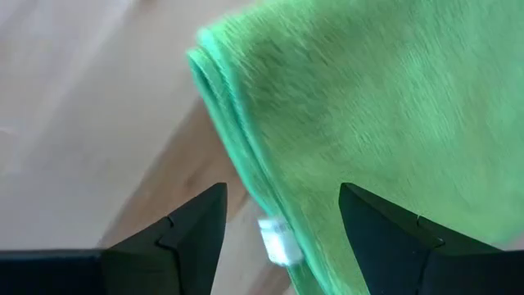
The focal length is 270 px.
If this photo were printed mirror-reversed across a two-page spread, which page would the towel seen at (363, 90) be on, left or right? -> left
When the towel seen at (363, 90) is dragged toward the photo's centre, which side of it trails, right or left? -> right
